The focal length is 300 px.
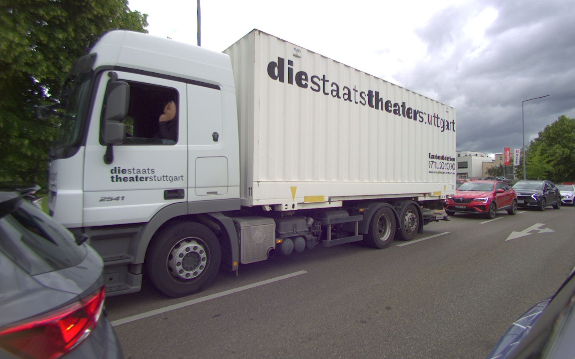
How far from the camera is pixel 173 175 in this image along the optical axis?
3730 millimetres

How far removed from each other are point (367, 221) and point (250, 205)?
2.91 meters

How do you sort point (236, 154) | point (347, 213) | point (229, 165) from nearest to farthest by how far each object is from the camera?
1. point (229, 165)
2. point (236, 154)
3. point (347, 213)

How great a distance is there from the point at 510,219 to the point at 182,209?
1256 centimetres

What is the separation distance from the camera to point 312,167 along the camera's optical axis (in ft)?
17.1

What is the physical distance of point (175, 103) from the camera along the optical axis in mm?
3876

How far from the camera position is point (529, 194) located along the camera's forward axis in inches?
626

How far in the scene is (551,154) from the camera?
43.2 m

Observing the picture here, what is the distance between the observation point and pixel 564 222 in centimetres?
1078

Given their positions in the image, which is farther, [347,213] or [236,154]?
[347,213]

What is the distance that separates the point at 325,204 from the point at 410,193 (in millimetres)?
3119

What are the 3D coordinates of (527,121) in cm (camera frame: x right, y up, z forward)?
(2916, 637, 3561)

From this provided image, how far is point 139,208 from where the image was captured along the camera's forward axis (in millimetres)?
3470

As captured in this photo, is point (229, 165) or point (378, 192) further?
point (378, 192)

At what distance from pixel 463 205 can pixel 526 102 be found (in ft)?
109

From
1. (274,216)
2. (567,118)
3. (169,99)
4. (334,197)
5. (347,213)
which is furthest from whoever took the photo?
(567,118)

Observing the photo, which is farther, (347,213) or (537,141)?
(537,141)

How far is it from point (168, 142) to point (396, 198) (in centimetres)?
670

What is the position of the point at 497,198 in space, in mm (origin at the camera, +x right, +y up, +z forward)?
(8791, -885, 12210)

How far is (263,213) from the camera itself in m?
5.49

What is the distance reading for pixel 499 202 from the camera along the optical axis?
40.5ft

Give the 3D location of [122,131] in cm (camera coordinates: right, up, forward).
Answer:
(-167, 45, 307)

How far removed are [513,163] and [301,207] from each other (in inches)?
3787
